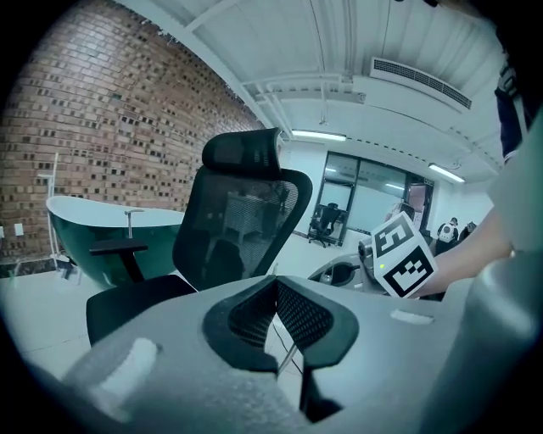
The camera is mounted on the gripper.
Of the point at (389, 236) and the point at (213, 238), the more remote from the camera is the point at (213, 238).
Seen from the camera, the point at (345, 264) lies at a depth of 19.5 cm.
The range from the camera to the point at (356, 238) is 313.2 cm.
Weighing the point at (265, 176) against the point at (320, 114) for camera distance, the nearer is the point at (265, 176).
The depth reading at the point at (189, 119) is 112.2 cm.
